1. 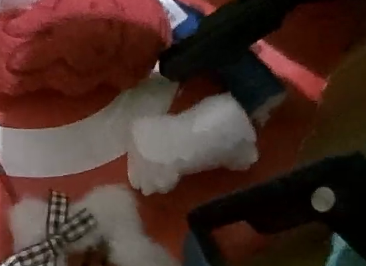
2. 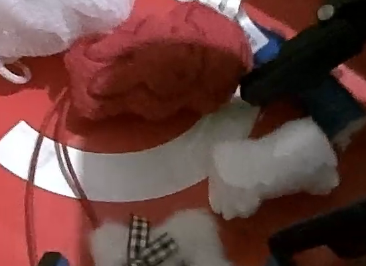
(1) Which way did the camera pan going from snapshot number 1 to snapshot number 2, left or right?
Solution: Left.
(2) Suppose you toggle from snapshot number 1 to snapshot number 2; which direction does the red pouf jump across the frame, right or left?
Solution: Right.
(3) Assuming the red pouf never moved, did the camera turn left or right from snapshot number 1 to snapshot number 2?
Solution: Left.
